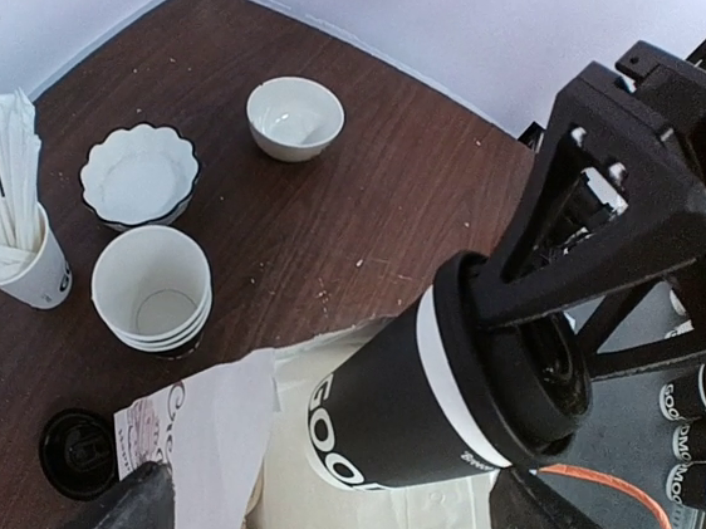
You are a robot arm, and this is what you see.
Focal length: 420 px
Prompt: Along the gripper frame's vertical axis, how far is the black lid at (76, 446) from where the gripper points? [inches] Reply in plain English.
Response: In the gripper's frame, the vertical correction needed to align with the black lid at (76, 446) is 8.0in down.

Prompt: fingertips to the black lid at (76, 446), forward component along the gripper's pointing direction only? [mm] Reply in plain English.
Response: For the fingertips to be even with the black lid at (76, 446), the arm must advance 172mm.

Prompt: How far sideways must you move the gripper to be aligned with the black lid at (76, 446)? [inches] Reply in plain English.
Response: In the left-right direction, the black lid at (76, 446) is displaced from the claw by 9.8in left.

